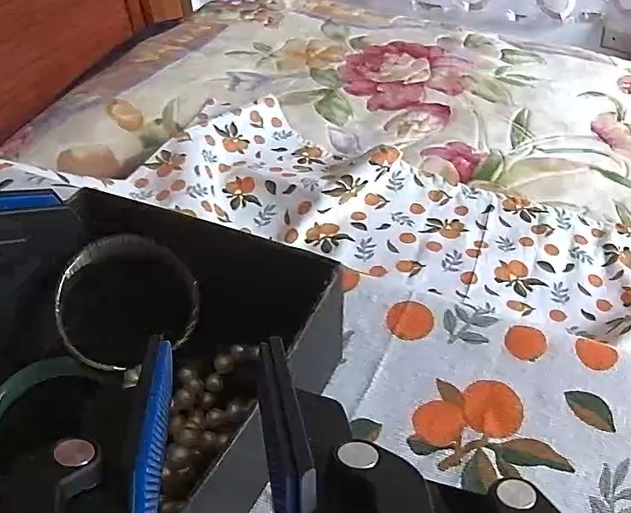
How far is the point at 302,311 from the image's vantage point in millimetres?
187

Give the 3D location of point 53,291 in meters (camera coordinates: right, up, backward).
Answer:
(-0.117, -0.017, -0.214)

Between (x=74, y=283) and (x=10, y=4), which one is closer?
(x=74, y=283)

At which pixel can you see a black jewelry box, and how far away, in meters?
[277, 273], 0.186 meters

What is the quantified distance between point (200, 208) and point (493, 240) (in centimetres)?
37.4

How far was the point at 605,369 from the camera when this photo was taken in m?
0.198

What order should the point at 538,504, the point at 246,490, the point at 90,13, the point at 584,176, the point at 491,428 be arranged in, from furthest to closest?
1. the point at 90,13
2. the point at 584,176
3. the point at 491,428
4. the point at 246,490
5. the point at 538,504

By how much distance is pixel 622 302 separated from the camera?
536 mm

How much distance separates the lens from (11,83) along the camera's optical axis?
2.956 feet

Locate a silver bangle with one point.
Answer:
[129,302]

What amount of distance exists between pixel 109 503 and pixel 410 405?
14.7 cm

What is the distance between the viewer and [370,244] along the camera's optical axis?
25.75 inches

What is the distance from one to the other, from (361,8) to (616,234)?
926 mm

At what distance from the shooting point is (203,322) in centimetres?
21.5

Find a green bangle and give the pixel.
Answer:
(11, 394)

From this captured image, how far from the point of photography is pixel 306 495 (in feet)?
0.248

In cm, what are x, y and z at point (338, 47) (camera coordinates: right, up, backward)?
(6.4, 45.7, -109.2)

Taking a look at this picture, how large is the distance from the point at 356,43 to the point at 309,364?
106.8 centimetres

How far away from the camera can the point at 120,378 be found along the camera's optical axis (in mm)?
205

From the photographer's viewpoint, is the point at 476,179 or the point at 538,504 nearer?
the point at 538,504
